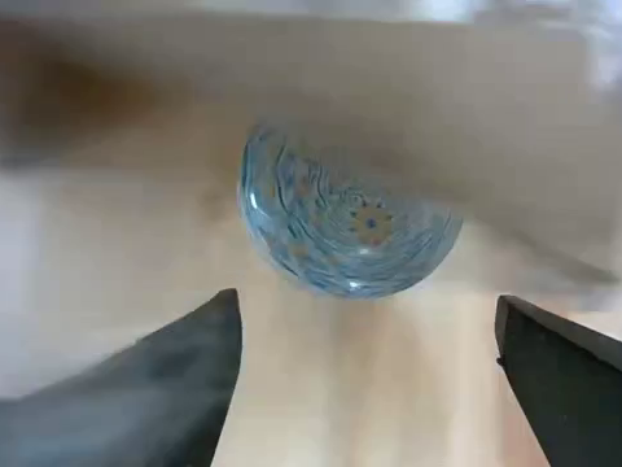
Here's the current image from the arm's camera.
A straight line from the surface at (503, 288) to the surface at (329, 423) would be 3in long.
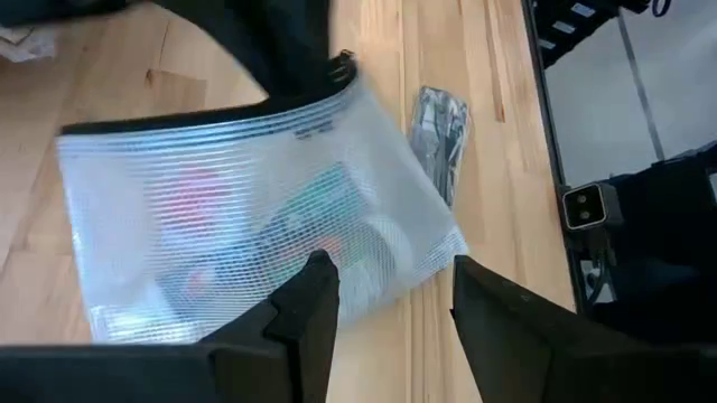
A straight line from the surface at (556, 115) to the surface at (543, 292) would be 9in long.
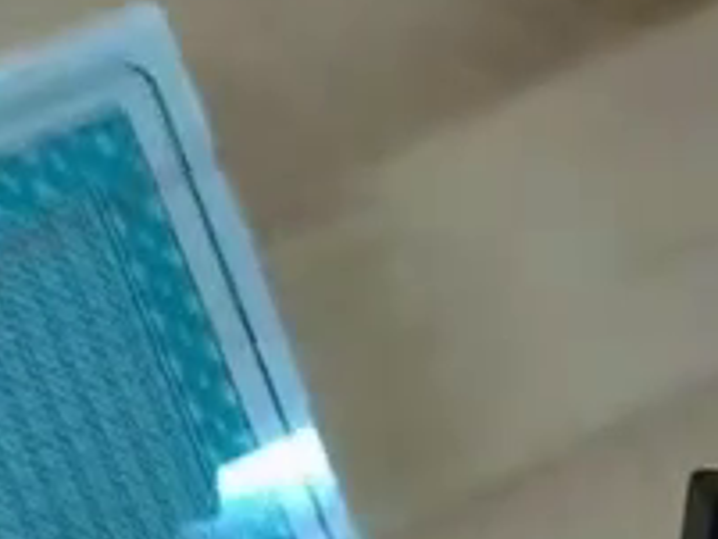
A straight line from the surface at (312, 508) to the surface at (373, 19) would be 2in long.
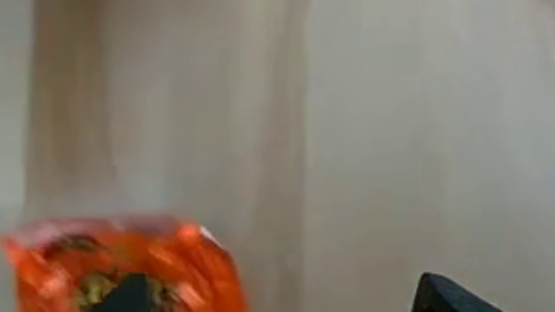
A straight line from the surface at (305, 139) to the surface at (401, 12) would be 2in long.
